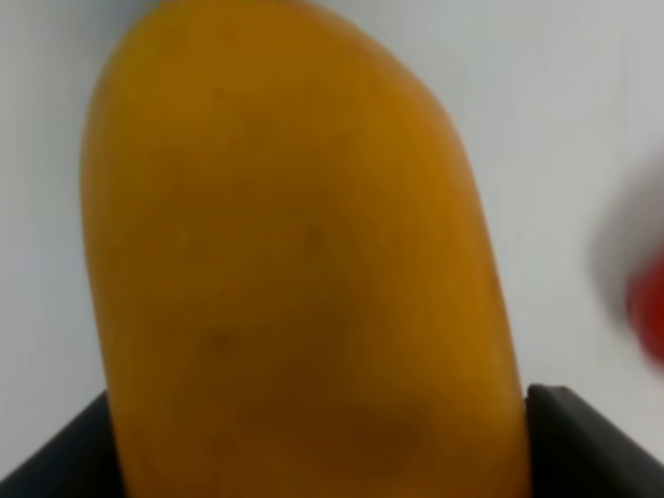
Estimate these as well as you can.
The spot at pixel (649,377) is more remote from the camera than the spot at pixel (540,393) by 17.8 cm.
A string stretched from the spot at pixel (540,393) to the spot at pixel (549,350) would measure 19.4 cm.
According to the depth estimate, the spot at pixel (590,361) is 29.7 cm from the camera.
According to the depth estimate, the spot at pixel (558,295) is 29.8 cm from the camera.
